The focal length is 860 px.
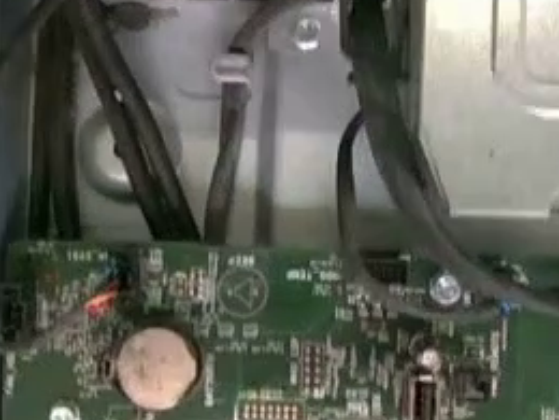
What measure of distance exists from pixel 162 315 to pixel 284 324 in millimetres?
31

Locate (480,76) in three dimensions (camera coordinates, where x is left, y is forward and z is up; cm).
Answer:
(-3.1, 12.9, 2.0)

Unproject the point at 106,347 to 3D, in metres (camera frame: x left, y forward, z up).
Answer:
(0.043, 0.214, -0.034)

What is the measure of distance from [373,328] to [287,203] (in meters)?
0.041

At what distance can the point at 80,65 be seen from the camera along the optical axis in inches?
9.13

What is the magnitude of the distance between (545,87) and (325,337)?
102 millimetres

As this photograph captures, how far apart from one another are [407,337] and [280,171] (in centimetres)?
5.5

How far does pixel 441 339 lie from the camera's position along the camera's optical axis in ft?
0.691

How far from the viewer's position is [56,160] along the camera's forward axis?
230 mm

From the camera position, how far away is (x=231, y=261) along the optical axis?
0.214 metres

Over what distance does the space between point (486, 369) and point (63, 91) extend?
13.2cm

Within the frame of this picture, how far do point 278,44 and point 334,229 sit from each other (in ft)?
0.167

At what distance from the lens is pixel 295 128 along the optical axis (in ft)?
0.745

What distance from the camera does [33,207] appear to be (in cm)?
22.9

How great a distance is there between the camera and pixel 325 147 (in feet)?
0.743

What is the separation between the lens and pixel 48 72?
230mm

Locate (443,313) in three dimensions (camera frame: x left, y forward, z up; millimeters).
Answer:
(-41, 209, -25)

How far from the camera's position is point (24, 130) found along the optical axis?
22.8 centimetres
